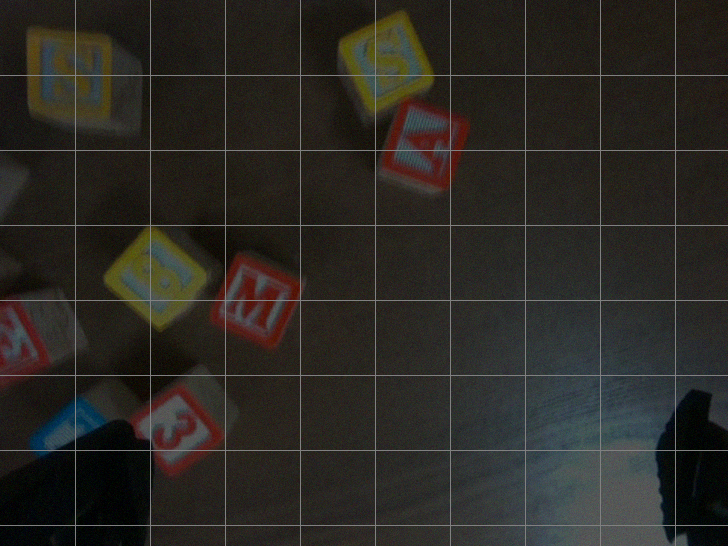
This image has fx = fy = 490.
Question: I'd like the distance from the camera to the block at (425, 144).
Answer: 0.199 m.

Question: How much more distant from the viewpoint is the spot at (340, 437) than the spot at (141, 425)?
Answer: 0.037 m.

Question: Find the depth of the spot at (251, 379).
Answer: 0.237 m.

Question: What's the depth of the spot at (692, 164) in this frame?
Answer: 0.238 m.

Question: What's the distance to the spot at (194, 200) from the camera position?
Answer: 0.227 m.

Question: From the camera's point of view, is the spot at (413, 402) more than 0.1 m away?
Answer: Yes.

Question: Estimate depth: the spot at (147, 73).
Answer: 0.220 m.

